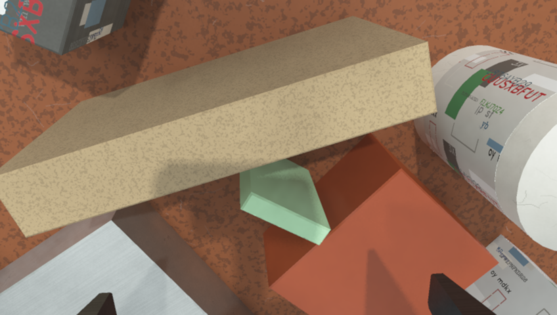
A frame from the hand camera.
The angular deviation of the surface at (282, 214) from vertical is 90°.
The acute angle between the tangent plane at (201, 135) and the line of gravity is 90°.
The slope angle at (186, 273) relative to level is 90°.
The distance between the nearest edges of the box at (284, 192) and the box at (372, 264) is 7 millimetres.
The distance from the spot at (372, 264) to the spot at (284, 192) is 60 millimetres.
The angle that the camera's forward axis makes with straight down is 24°.
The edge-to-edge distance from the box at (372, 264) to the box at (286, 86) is 39 millimetres.
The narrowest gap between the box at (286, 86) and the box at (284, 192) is 22 millimetres.
